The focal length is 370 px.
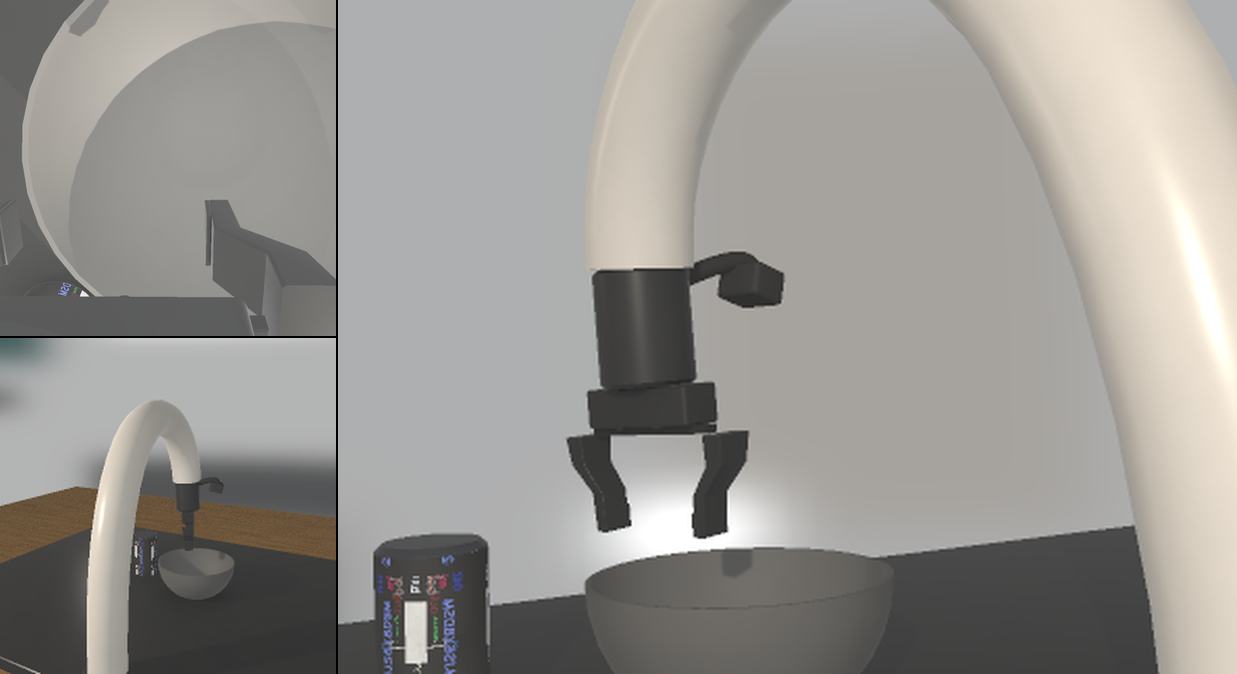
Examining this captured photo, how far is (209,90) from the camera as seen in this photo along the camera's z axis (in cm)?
25.5

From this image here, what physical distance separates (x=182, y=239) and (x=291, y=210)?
7.8 centimetres

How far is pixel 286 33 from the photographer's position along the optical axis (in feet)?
0.72

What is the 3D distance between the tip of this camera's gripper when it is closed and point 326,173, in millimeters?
151

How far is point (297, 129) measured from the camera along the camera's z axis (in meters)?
0.25

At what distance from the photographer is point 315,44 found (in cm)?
21.3

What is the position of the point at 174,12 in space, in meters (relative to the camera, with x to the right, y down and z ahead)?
(0.004, -0.088, 0.212)

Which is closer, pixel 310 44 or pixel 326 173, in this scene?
pixel 310 44

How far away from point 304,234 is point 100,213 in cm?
13.2

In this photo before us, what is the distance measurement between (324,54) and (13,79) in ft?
0.66

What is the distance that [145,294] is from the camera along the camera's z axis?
0.22m

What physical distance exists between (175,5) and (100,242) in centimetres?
14.4

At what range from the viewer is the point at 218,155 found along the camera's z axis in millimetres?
267

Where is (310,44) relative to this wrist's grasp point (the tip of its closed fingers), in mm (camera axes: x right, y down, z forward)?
(108, -96, 53)

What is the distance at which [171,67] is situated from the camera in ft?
0.81

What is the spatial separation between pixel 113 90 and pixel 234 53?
0.08 metres

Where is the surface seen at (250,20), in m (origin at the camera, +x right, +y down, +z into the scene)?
(0.049, -0.087, 0.218)

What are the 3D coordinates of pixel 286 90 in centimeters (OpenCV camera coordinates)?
(7.9, -5.2, 24.6)

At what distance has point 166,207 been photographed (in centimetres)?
26.8

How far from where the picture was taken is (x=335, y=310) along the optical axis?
0.313 feet

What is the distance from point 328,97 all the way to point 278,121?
0.04m
